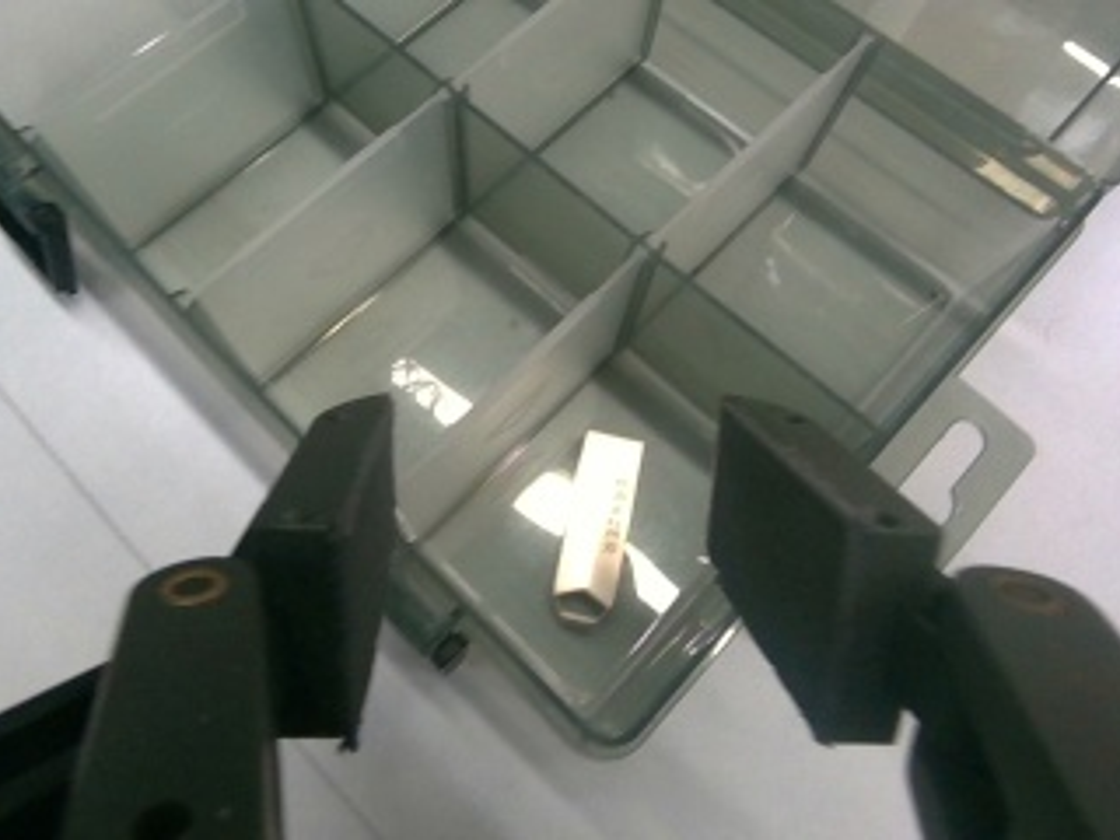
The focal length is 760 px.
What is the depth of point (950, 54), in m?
0.19
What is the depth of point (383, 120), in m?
0.17
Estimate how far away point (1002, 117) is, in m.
0.14
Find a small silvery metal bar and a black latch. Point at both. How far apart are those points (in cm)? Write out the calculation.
Small silvery metal bar: pixel (600, 530), depth ≈ 14.7 cm
Black latch: pixel (33, 218), depth ≈ 15.1 cm
Gap across the image ≈ 12.8 cm
Depth gap = 15.1 - 14.7 = 0.4 cm
Straight-line distance = √(gap across the image² + depth gap²) = √(12.8² + 0.4²) = 12.8 cm
